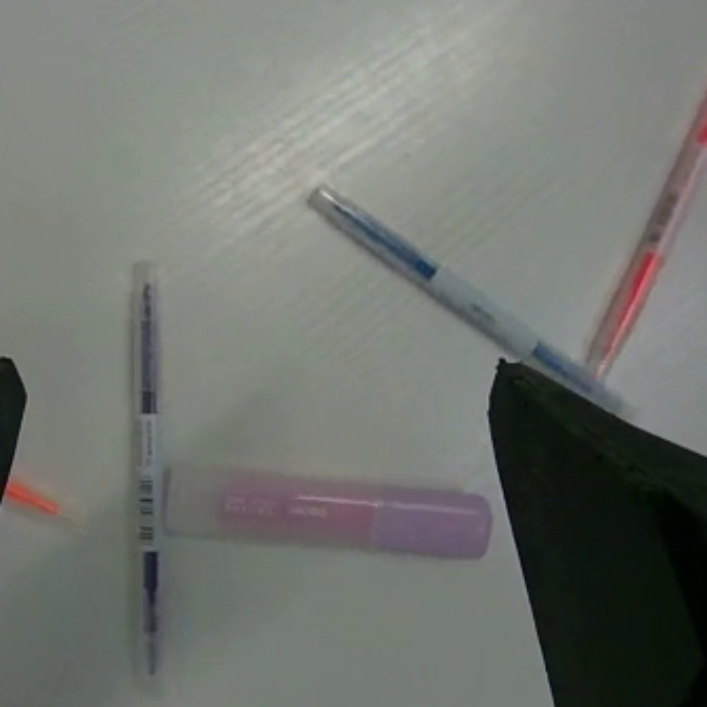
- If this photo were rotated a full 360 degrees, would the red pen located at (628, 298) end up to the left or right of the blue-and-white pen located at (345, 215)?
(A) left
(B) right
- B
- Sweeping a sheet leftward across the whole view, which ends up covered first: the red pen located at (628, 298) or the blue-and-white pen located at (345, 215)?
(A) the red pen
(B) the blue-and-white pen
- A
